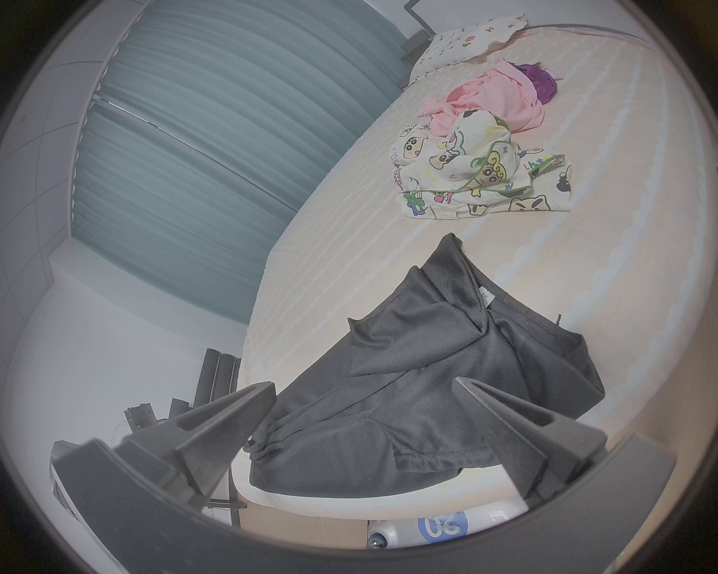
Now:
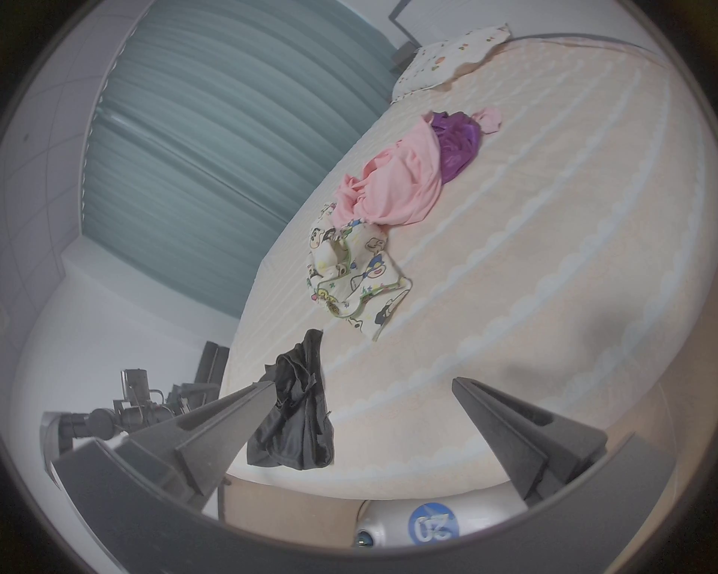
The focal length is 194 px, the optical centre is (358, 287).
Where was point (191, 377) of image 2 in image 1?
[192, 391]
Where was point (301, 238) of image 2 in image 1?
[337, 201]
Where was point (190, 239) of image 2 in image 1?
[188, 234]
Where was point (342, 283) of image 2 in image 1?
[510, 152]
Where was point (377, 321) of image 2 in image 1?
[563, 189]
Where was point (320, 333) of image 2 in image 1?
[458, 241]
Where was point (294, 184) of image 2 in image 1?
[303, 170]
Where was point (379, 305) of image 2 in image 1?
[551, 179]
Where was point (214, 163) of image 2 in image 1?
[218, 148]
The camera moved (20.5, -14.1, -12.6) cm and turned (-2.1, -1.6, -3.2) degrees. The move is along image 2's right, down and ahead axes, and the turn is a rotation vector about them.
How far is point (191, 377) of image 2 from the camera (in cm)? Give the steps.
In image 1: (192, 391)
Lens distortion: too large to triangulate
Depth ≈ 164.1 cm
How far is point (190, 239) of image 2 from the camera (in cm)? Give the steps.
In image 1: (188, 234)
Lens distortion: too large to triangulate
Depth ≈ 156.4 cm
